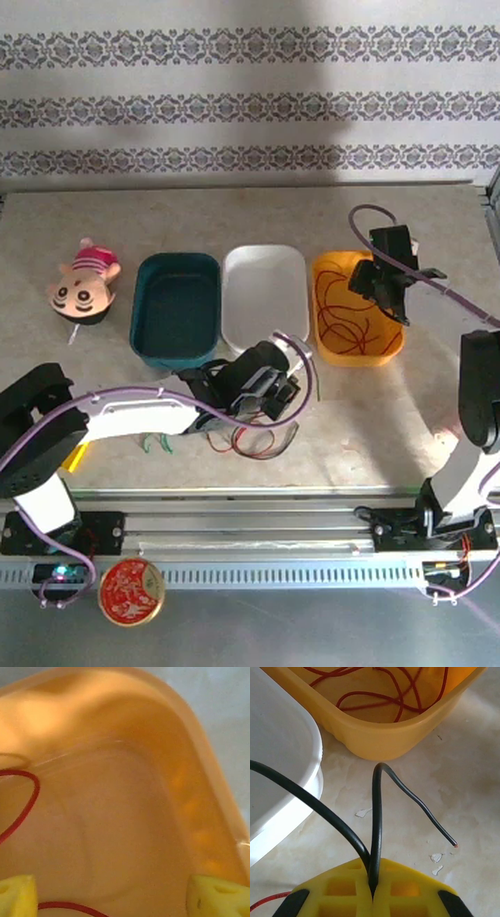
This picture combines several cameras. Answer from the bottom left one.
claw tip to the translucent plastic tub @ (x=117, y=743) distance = 99 mm.
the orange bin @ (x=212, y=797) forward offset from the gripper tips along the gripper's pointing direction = 22 mm.
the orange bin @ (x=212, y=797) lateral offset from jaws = 35 mm right.
